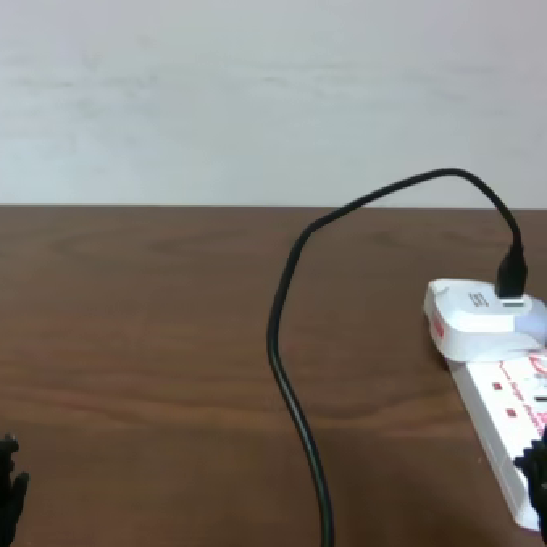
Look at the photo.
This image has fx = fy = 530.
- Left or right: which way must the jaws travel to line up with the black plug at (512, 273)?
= right
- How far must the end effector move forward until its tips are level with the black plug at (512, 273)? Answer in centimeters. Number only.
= 24.0
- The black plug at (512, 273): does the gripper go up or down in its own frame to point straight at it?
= down
